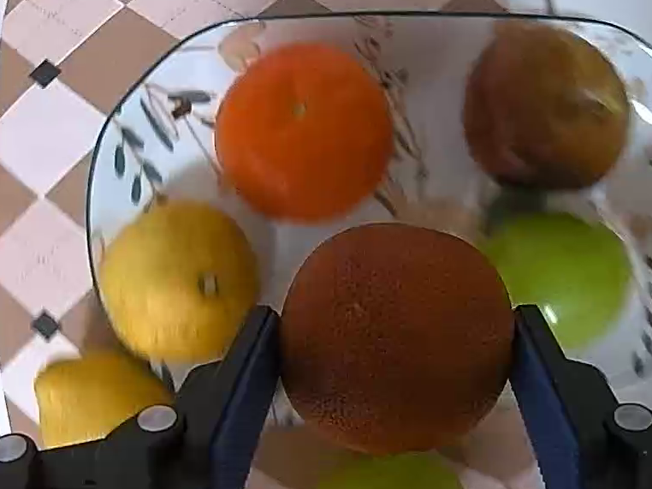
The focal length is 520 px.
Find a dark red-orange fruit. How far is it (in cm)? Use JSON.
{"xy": [394, 317], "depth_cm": 9.7}
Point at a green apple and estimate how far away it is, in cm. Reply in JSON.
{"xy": [560, 263], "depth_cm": 17.0}
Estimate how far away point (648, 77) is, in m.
0.219
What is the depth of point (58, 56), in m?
0.214
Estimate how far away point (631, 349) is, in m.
0.203
